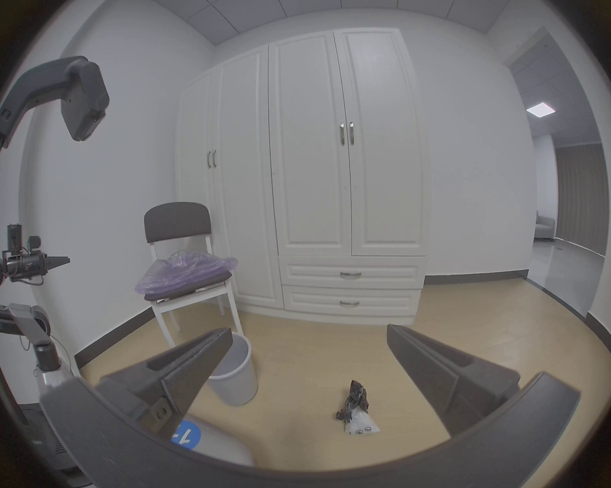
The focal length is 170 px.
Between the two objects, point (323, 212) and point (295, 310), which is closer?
point (323, 212)

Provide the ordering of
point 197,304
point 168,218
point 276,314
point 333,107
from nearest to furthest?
point 333,107 < point 168,218 < point 276,314 < point 197,304

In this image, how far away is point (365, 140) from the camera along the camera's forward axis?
696mm

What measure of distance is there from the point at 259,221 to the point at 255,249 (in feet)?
0.548

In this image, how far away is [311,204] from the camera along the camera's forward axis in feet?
2.731

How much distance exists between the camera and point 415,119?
1.983 feet

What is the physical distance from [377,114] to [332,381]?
1223 millimetres

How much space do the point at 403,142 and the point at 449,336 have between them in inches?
41.68

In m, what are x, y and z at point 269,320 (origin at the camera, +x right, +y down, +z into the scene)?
(-0.240, 0.501, 1.042)

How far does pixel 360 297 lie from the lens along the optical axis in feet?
2.901

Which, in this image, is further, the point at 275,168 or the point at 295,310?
the point at 295,310

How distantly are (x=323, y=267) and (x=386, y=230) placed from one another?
371mm

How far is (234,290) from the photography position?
109.6cm

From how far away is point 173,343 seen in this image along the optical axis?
1.839 ft

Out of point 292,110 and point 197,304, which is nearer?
point 292,110

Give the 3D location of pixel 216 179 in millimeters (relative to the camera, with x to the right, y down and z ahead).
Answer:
(-541, -397, 924)

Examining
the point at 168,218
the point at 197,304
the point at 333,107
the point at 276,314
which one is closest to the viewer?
the point at 333,107

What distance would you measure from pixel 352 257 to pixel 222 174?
88.4 centimetres

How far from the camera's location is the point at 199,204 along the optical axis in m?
0.902

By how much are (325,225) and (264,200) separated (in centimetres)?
35.2

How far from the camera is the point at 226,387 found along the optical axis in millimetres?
415

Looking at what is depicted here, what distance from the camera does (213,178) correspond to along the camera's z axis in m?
0.930

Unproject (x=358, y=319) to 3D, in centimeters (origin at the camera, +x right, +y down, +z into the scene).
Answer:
(31.4, 45.0, 92.8)
